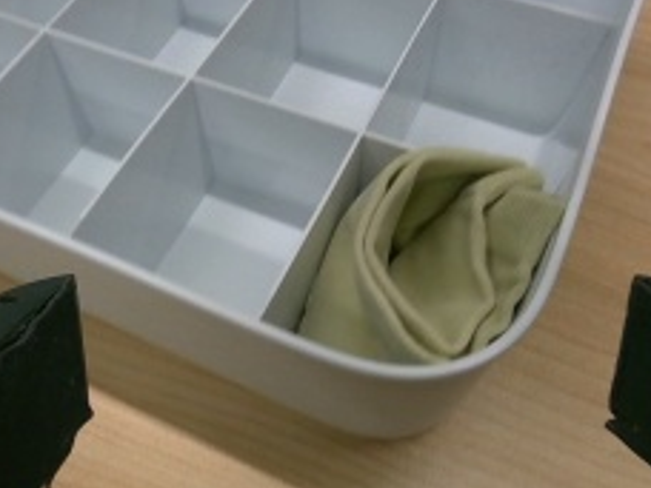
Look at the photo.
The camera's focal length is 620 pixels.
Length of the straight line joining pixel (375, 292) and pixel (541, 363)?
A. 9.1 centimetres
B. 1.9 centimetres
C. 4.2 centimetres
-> A. 9.1 centimetres
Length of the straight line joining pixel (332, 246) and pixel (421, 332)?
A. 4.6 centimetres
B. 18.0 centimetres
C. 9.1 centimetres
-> A. 4.6 centimetres
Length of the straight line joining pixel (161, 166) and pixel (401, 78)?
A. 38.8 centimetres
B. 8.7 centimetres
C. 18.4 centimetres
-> B. 8.7 centimetres
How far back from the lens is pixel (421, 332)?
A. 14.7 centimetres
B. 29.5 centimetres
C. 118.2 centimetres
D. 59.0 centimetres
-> A. 14.7 centimetres
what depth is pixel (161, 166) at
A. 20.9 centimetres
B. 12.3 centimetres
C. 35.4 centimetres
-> A. 20.9 centimetres
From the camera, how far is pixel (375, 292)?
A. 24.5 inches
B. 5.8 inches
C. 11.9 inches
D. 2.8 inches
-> B. 5.8 inches
